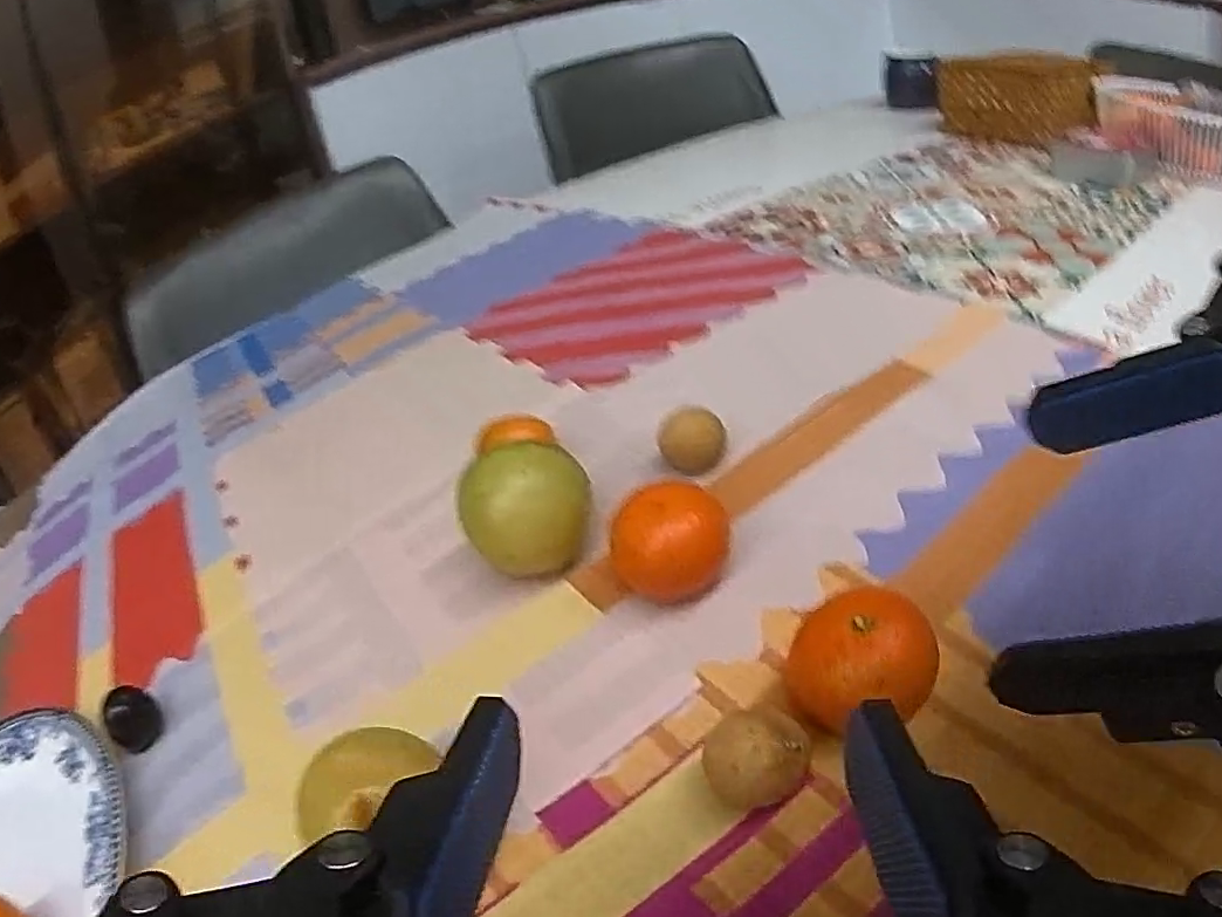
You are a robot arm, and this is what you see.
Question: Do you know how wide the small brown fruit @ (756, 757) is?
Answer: 2.8 cm

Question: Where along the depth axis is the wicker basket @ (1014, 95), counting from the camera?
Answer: 62.0 cm

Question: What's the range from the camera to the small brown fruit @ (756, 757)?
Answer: 16.8 cm

